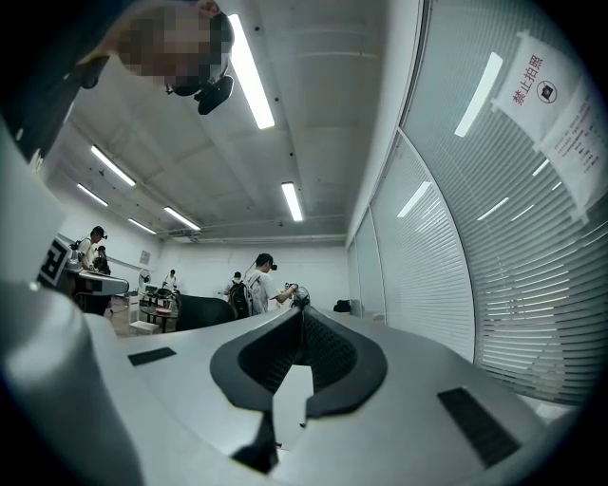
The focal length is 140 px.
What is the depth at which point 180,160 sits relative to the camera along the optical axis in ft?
7.715

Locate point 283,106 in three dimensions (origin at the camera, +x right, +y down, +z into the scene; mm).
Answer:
(-319, -1965, 1682)

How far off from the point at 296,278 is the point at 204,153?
378.4 cm

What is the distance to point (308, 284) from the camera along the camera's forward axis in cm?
391.4

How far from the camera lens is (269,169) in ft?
9.408

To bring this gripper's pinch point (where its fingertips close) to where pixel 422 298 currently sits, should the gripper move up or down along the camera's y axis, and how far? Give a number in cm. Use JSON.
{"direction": "down", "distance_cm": 36.2}

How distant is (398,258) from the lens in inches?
45.55

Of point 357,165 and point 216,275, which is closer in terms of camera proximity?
point 357,165

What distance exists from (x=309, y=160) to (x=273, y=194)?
4.631 ft

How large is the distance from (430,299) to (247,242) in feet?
15.006

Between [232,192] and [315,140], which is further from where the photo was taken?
[232,192]

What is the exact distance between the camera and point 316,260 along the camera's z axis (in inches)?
161.26

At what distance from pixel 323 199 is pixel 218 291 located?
13.904 ft

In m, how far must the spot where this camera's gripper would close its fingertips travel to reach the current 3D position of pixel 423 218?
1.059

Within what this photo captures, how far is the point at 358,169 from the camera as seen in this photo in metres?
2.135

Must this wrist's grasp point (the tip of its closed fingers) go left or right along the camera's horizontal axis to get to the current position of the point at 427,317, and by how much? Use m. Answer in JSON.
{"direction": "right", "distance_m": 0.810}

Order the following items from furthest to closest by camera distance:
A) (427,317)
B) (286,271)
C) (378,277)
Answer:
1. (286,271)
2. (378,277)
3. (427,317)

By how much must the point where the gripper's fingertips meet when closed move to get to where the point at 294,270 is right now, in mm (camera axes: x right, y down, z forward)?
(-311, 860, 3968)

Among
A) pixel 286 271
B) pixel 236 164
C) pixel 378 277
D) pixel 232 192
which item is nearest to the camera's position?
pixel 378 277

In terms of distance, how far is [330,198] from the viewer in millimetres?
3590

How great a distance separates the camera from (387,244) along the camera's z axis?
1.406 metres

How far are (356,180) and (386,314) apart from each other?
211.7 centimetres

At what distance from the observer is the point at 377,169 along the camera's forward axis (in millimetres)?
1408

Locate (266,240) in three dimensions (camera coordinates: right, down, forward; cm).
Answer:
(-109.7, 6.1, 400.3)

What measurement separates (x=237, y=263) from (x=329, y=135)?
4187mm

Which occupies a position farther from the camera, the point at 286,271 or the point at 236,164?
the point at 286,271

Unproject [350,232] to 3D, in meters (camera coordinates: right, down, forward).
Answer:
(1.054, -0.150, 3.272)
